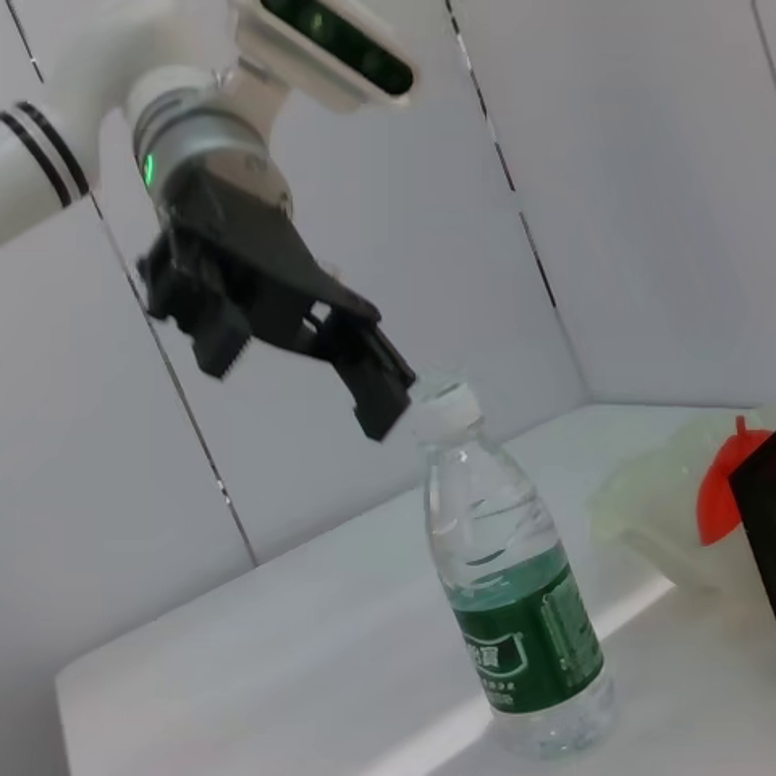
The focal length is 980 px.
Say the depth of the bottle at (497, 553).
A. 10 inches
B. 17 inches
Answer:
B
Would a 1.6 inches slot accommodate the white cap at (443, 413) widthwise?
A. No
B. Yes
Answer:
B
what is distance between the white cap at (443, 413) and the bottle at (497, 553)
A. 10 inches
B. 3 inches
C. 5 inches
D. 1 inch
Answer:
B
